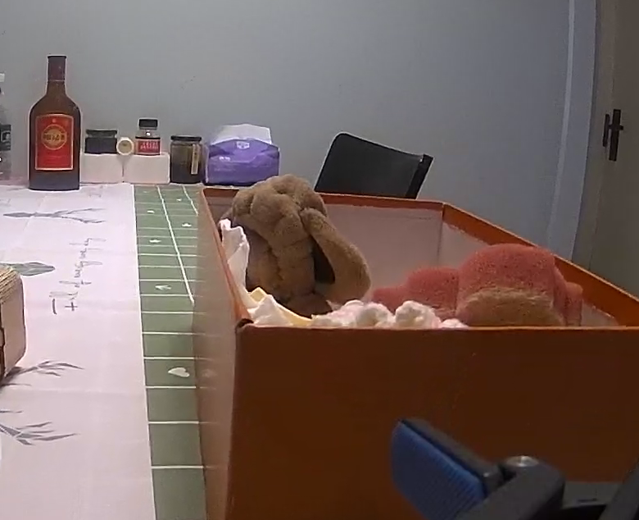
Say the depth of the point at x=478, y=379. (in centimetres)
23.3 cm.
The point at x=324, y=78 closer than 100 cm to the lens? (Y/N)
N.
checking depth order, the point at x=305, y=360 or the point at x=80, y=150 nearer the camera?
The point at x=305, y=360.
